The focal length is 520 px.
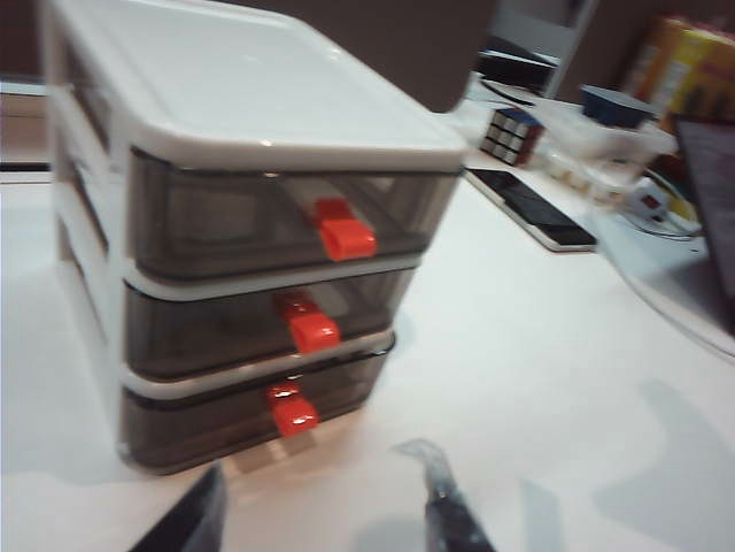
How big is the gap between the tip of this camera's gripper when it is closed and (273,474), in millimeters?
169

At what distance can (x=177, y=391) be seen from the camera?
0.21 metres

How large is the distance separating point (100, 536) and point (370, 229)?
162mm

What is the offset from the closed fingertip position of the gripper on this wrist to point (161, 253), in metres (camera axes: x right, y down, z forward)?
(-0.061, -0.046, 0.074)

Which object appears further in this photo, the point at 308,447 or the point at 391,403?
the point at 391,403

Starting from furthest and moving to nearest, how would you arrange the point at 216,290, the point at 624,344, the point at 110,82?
the point at 624,344
the point at 216,290
the point at 110,82

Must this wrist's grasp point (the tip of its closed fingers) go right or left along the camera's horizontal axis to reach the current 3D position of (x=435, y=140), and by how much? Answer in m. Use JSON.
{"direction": "right", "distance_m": 0.033}

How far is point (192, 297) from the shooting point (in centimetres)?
18.3

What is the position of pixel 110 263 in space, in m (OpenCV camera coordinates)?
(-0.097, -0.005, 0.191)

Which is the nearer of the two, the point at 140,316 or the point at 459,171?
the point at 140,316

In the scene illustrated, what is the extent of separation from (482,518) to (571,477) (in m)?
0.07

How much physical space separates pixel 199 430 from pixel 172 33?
0.562 feet

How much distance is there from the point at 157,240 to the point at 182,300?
0.03m

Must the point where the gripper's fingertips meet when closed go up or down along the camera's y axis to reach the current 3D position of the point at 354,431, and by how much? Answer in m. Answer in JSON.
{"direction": "down", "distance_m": 0.046}

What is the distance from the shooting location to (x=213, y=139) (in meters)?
0.15

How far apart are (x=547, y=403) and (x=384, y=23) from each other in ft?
1.51

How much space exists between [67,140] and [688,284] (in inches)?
23.49

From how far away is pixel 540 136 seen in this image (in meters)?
0.73

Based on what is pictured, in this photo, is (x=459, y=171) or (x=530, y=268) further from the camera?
(x=530, y=268)

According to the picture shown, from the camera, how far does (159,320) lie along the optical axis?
0.19m

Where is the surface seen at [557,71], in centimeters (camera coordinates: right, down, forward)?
(29.7, -33.9, 86.5)

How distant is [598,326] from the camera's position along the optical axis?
1.477 ft

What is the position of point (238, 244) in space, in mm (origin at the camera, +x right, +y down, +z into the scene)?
(-48, -12, 181)

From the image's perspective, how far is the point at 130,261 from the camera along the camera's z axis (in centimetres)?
17.3

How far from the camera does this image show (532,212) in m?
0.59

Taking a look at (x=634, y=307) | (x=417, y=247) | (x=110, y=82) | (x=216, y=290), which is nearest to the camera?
(x=110, y=82)

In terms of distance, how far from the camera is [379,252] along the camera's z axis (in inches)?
8.89
